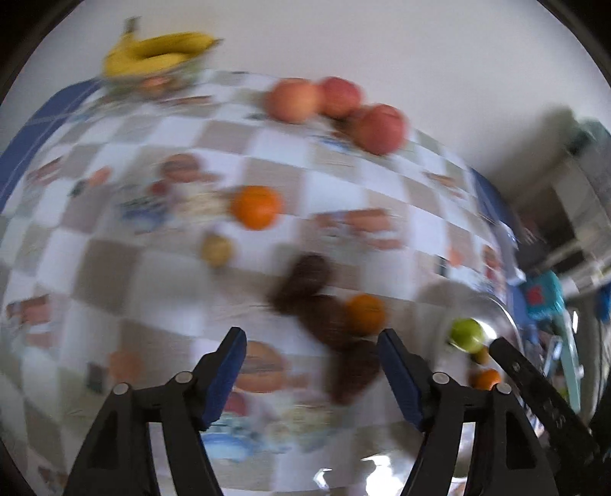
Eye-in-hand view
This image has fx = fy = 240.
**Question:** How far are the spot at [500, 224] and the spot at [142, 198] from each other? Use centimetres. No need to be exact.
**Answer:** Around 55 cm

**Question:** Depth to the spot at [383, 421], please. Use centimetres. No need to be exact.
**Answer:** Around 17 cm

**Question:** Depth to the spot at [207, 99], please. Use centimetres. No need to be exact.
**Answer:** Around 26 cm

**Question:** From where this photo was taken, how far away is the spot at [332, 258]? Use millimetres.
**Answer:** Around 216 mm

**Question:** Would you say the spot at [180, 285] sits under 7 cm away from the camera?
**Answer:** No

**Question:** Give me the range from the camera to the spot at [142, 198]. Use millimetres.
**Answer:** Around 176 mm

